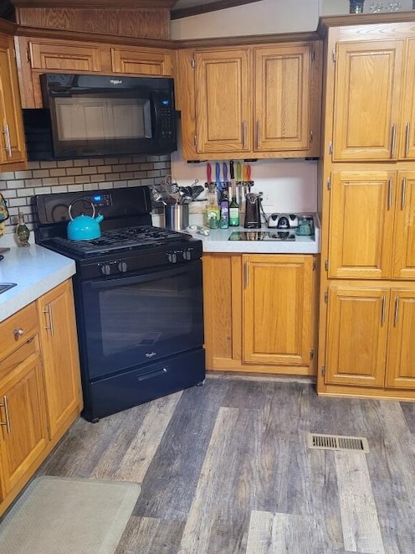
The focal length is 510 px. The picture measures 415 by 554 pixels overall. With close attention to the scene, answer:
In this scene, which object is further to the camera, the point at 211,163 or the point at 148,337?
the point at 211,163

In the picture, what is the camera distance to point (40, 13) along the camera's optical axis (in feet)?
9.11

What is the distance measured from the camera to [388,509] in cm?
221

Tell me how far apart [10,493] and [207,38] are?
2.75 metres

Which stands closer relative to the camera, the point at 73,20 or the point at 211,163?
the point at 73,20

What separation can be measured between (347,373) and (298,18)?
221 centimetres

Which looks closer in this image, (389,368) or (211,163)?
(389,368)

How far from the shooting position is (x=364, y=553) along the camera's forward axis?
198 cm

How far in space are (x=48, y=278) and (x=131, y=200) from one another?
48.1 inches

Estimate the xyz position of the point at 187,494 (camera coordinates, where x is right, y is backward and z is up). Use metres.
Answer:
(-0.09, -2.32, -0.96)

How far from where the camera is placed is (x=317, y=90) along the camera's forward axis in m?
3.11

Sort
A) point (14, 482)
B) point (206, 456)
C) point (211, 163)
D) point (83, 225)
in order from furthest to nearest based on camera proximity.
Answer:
point (211, 163)
point (83, 225)
point (206, 456)
point (14, 482)

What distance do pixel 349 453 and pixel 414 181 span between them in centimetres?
145

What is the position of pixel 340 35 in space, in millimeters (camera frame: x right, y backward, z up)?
(688, -2649, 1251)

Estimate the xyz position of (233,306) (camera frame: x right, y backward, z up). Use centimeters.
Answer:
(16, -324, -18)

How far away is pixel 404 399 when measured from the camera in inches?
122

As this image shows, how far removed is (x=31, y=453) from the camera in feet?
7.49

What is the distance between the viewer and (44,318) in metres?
2.37

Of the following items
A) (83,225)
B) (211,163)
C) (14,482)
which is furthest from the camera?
(211,163)

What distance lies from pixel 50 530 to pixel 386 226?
221 centimetres

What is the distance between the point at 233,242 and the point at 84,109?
1.15 metres

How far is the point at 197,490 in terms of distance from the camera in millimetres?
2336

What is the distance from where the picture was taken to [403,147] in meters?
2.72
